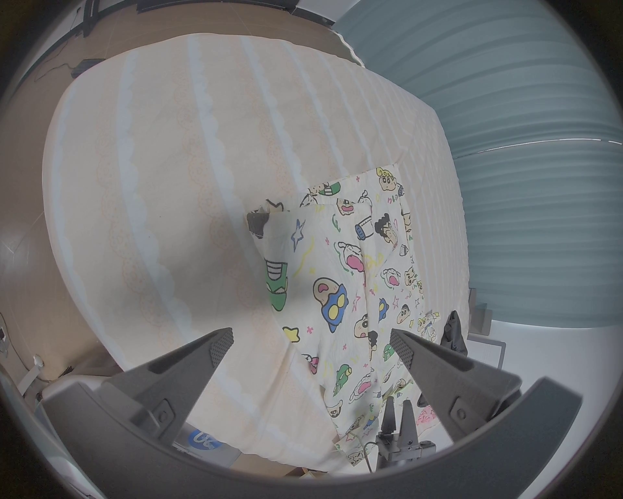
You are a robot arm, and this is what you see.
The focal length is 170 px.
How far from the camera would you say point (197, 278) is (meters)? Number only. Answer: 0.118
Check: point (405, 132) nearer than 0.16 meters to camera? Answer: No.
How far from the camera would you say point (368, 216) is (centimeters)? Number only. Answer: 20.4
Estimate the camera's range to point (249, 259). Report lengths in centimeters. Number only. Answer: 14.4
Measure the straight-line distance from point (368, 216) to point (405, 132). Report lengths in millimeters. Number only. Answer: 363
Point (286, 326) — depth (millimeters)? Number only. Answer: 144
